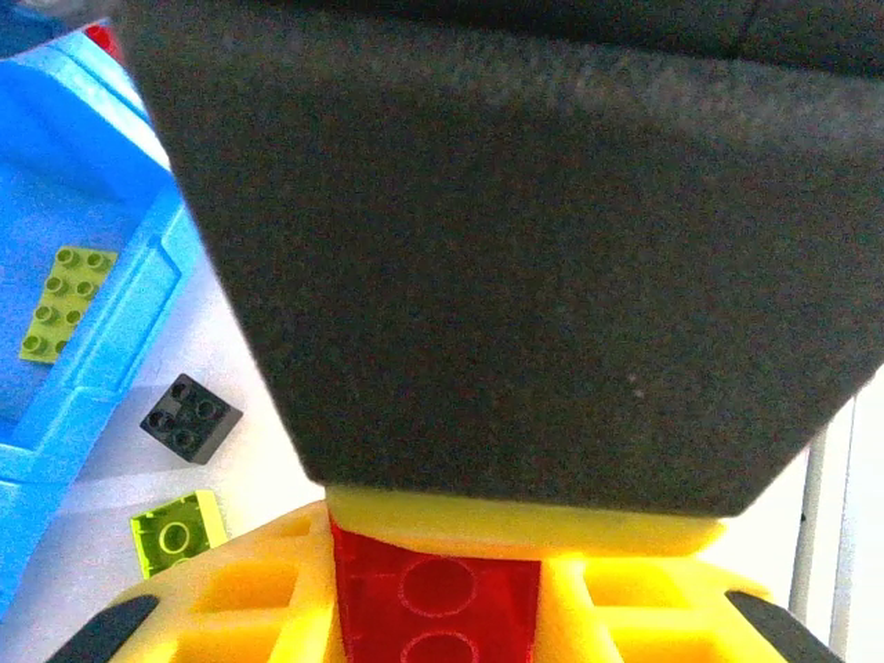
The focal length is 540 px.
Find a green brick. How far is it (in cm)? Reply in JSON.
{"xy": [78, 272], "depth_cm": 28.3}
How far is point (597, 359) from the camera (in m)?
0.040
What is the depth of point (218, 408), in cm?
25.8
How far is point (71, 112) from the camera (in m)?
0.223
